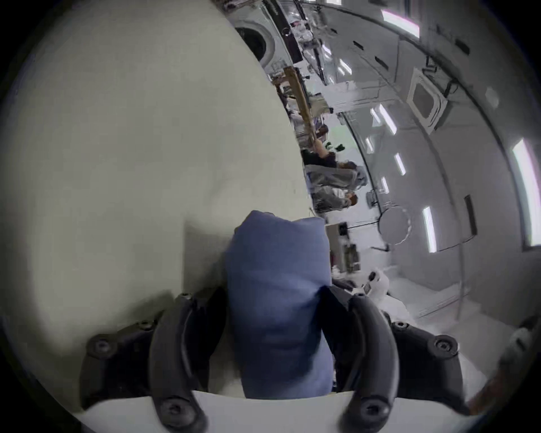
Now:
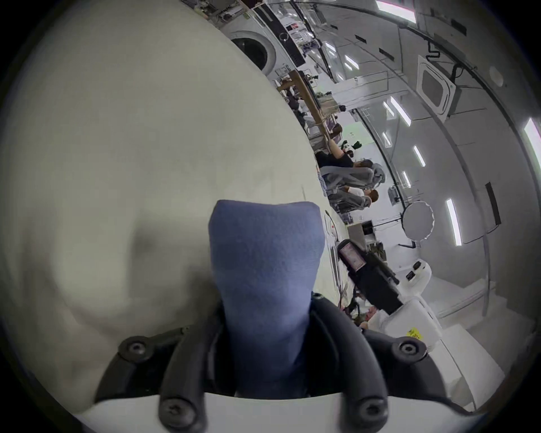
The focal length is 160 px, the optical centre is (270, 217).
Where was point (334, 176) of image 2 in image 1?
[317, 175]
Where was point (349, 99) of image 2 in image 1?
[338, 102]
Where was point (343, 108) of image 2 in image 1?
[332, 110]
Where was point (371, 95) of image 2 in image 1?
[360, 101]
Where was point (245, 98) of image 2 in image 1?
[246, 81]
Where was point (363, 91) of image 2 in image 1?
[353, 96]
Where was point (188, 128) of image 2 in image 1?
[190, 91]
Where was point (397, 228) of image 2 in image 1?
[373, 231]
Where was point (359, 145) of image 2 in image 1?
[342, 147]
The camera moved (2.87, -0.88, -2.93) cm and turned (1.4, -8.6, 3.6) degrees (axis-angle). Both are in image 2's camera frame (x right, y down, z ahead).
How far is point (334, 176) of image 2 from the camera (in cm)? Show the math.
In image 1: (317, 175)
Lens distortion: small
With the camera's turn undone = (317, 175) rotated by (-1.4, 8.6, -3.6) degrees = (341, 173)
Shift in x = 341 − 334 = 7 px, too small to triangulate
Estimated depth ≈ 146.5 cm
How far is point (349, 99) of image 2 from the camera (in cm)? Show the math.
In image 1: (338, 102)
Lens distortion: too large to triangulate
Estimated depth ≈ 471.8 cm
